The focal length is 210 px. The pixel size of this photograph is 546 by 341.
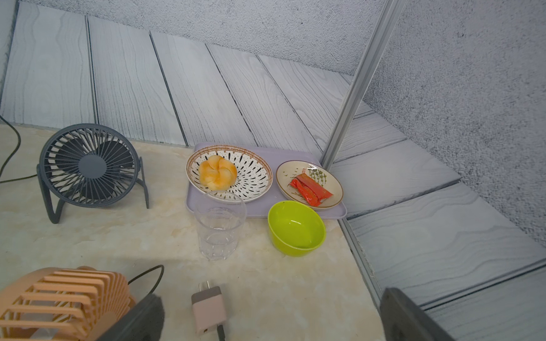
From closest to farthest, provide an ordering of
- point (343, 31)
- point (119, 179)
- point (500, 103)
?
point (119, 179), point (500, 103), point (343, 31)

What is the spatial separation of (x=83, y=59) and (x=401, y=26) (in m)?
0.794

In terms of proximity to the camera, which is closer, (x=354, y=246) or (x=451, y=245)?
(x=451, y=245)

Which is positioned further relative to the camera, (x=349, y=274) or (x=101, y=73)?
(x=101, y=73)

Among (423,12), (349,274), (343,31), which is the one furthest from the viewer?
(343,31)

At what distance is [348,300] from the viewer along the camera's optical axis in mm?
351

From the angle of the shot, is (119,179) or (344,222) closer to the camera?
(119,179)

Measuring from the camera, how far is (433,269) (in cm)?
37.0

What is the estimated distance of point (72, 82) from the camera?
0.487 m

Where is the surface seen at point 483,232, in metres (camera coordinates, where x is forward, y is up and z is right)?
(0.357, -0.095, 0.342)

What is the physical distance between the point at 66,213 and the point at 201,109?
1.161ft

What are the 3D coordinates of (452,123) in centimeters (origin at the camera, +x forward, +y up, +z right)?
(51.7, 10.1, 41.9)

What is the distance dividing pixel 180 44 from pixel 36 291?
52.8 centimetres

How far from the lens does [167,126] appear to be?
0.555 meters

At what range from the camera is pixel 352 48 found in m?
0.694

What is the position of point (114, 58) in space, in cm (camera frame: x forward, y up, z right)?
(48.4, 24.6, -37.5)

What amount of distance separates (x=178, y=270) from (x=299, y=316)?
7.78 inches

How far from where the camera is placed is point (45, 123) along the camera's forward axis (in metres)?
0.493

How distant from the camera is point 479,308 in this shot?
0.312 m

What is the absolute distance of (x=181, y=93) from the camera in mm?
541

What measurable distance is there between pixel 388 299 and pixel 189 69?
0.592m

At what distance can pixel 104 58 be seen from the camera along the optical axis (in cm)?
47.9

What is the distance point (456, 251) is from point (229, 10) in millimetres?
690
